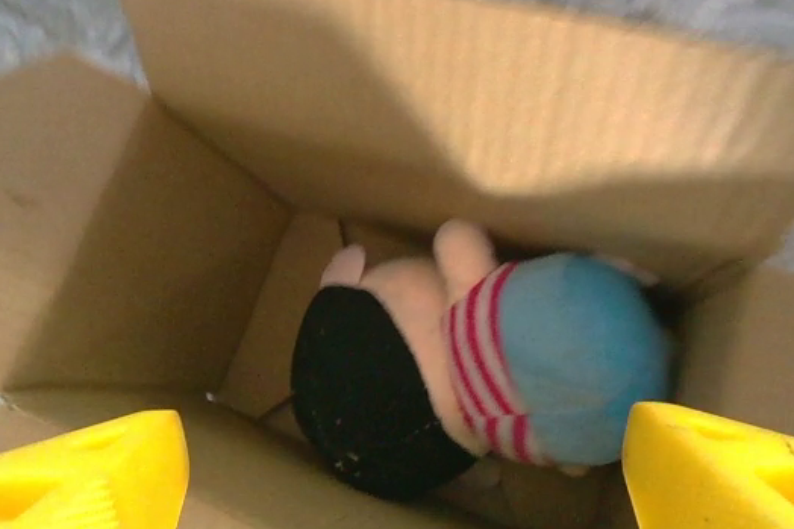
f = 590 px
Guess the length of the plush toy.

164 mm

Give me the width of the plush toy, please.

98 mm

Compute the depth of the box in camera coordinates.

247 mm

